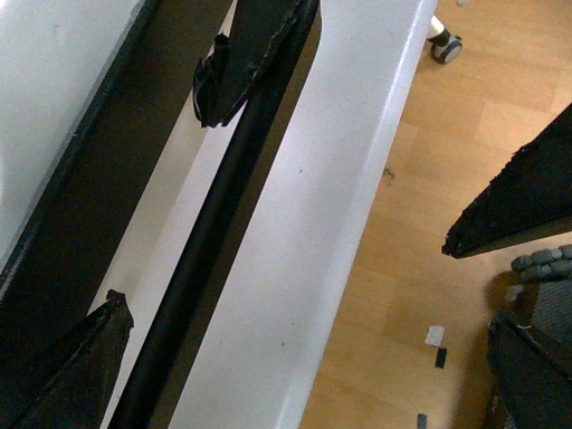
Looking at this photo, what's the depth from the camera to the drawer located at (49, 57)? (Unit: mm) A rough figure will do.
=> 73
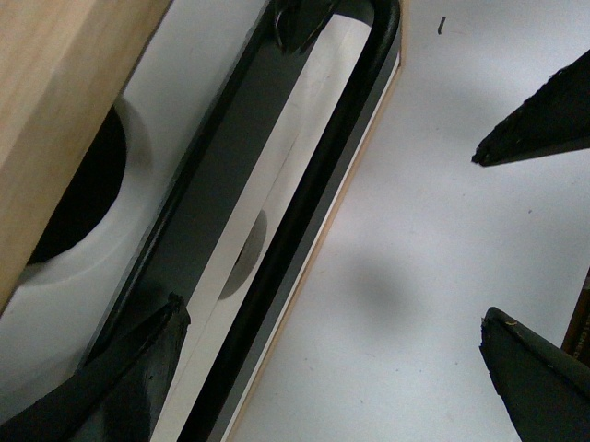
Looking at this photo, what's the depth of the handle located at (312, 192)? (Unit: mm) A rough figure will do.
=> 100
